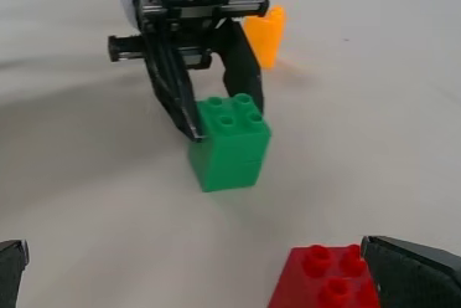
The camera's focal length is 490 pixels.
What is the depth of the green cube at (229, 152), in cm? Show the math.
True size ≈ 4.8 cm
Opposite edges: (225, 97), (233, 188)
Size in the image = √((233 − 225)² + (188 − 97)²) = 91 px
Depth = focal length × true size / size in the image = 490 × 4.8 / 91 = 25.8 cm
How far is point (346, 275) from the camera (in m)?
0.18
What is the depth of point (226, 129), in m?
0.24
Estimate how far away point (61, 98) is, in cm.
31.8
